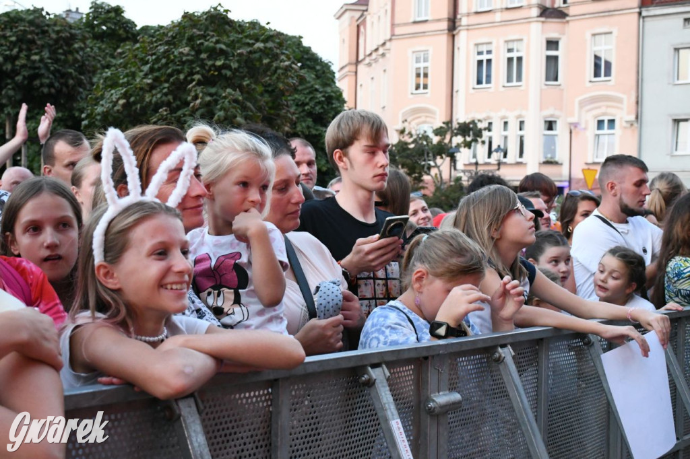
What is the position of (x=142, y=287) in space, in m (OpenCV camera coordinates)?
(-0.59, 0.17, 2.39)

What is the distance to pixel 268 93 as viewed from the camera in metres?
16.0

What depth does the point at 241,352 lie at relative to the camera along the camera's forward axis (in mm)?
2273

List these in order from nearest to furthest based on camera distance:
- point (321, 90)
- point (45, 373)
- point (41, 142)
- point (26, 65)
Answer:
point (45, 373) → point (41, 142) → point (26, 65) → point (321, 90)

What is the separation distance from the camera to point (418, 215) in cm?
754

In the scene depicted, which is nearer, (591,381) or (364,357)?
(364,357)

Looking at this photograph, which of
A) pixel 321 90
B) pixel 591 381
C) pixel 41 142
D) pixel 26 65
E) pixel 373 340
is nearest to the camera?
pixel 373 340

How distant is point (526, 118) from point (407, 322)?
43523mm

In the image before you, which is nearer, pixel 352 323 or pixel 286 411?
pixel 286 411

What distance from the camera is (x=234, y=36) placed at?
14.9 m

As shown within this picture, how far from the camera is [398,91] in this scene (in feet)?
165

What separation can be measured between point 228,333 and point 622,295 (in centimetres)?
391

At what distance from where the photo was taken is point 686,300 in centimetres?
542

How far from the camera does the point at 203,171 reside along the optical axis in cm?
329

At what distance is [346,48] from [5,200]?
6106cm

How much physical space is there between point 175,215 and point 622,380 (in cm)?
269

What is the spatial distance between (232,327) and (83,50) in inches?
754

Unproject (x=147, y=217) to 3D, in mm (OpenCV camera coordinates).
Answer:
(-586, -37, 2445)

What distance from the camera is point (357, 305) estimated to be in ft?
12.0

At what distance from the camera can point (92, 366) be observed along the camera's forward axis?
231 centimetres

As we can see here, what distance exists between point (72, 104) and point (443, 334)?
59.0ft

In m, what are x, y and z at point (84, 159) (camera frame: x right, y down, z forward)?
(-1.41, -0.38, 4.45)
